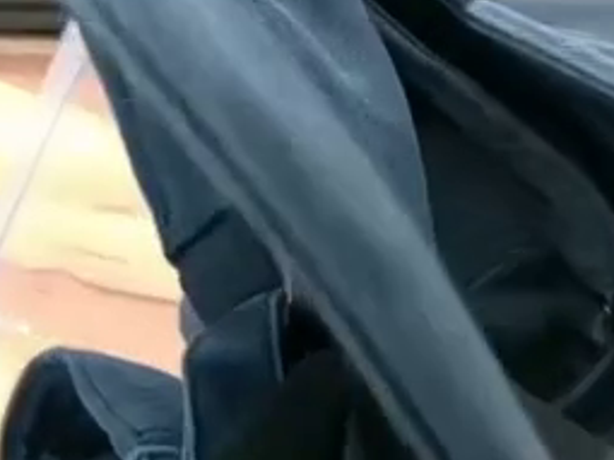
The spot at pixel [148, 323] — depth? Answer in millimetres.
363 mm

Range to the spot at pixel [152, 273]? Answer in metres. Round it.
0.37 m

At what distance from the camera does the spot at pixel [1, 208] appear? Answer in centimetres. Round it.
43 cm

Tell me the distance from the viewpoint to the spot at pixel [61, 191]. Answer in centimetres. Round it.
41 cm

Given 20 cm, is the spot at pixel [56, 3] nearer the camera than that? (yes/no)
no

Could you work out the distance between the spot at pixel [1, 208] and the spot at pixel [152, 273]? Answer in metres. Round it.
0.12 m

